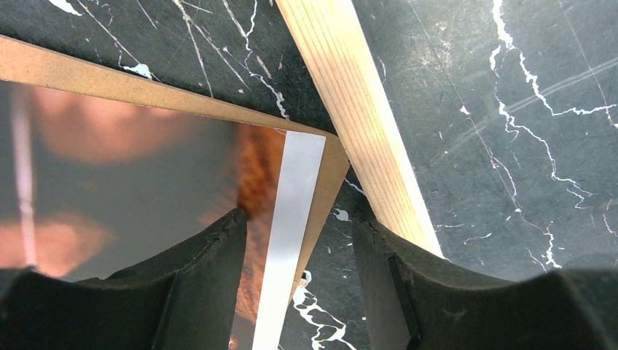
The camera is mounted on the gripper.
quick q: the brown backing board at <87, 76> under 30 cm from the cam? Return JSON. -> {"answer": true}
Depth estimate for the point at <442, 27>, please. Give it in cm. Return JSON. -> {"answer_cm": 10.6}
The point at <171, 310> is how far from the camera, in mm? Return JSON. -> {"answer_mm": 65}
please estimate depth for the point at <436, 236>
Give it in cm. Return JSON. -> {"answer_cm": 15.4}
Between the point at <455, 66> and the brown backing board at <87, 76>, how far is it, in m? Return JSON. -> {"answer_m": 0.137}
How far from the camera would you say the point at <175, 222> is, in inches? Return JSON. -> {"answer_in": 6.2}
